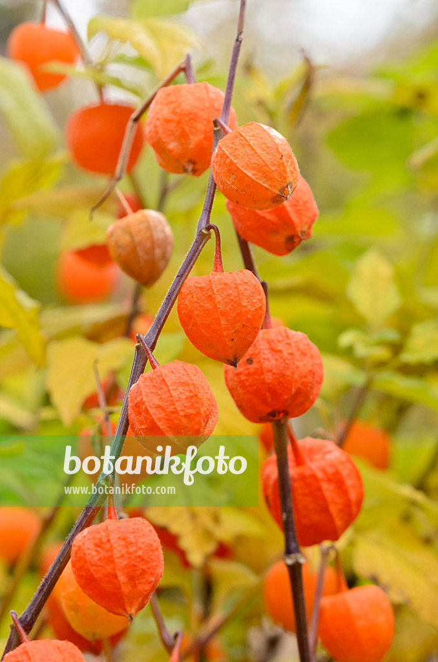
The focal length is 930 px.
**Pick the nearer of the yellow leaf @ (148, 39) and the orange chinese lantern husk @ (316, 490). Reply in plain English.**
Between the yellow leaf @ (148, 39) and the orange chinese lantern husk @ (316, 490), the one more in the foreground is the orange chinese lantern husk.

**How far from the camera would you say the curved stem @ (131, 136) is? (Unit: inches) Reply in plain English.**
In this image, the depth of the curved stem @ (131, 136) is roughly 16.4 inches.

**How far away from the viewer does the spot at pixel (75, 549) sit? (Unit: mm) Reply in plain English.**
The spot at pixel (75, 549) appears at a camera distance of 338 millimetres.

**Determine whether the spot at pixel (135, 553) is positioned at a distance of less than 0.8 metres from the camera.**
Yes.

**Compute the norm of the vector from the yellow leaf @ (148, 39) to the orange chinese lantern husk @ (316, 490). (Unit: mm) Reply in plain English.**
The straight-line distance between the yellow leaf @ (148, 39) and the orange chinese lantern husk @ (316, 490) is 292 millimetres.

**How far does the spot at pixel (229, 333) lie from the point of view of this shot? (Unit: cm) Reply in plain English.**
The spot at pixel (229, 333) has a depth from the camera of 35.0 centimetres.

